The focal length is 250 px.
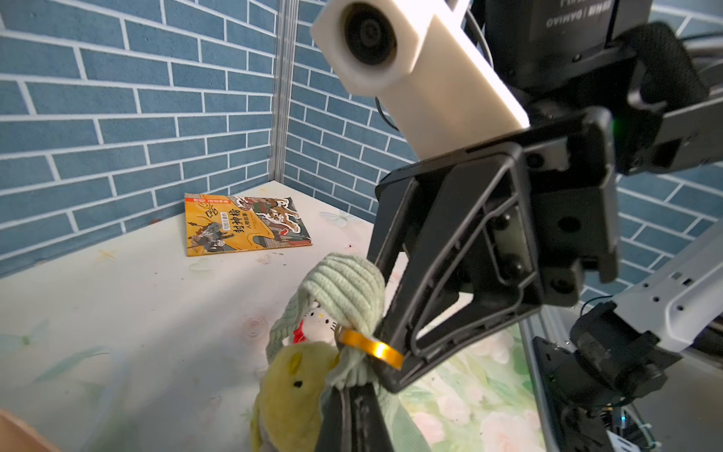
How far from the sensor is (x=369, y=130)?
653mm

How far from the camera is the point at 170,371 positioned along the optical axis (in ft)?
0.927

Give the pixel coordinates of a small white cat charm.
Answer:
(317, 322)

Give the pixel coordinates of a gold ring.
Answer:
[372, 346]

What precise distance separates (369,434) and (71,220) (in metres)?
0.554

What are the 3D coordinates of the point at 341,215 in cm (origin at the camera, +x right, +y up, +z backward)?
(-3.3, 6.7, -68.8)

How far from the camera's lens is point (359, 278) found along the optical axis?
0.085 m

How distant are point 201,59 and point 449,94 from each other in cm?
56.7

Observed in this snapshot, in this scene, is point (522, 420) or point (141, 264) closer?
point (522, 420)

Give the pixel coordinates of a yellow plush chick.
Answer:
(290, 391)

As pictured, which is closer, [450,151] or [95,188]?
[450,151]

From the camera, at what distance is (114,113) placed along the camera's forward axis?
1.286ft

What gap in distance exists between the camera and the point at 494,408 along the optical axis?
0.347 meters

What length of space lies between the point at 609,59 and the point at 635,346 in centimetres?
33.7

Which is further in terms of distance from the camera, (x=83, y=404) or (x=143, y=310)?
(x=143, y=310)

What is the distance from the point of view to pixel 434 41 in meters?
0.085

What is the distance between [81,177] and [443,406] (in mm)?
609

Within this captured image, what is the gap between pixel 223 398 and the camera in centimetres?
27.5

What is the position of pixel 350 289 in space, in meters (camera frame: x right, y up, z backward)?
(-0.001, -0.015, -0.084)

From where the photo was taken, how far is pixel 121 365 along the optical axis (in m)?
0.276
